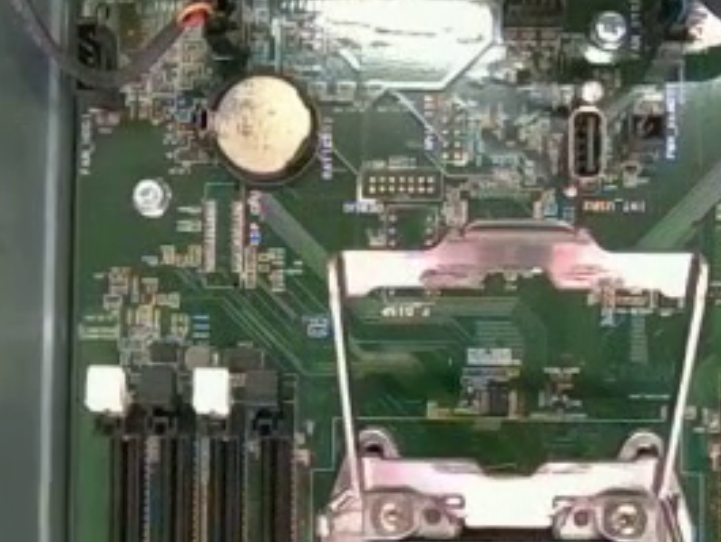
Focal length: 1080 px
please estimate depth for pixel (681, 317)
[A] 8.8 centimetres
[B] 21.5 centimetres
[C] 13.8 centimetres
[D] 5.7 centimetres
B

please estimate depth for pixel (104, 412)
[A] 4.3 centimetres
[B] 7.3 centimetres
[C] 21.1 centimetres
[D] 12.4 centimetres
C

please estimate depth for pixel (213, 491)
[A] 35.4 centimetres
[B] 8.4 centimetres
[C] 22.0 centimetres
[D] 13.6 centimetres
C

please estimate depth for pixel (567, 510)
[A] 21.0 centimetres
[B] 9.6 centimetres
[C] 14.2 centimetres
A

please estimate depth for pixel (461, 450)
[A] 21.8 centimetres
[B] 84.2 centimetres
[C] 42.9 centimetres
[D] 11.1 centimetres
A

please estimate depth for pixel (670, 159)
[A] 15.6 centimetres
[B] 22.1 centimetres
B

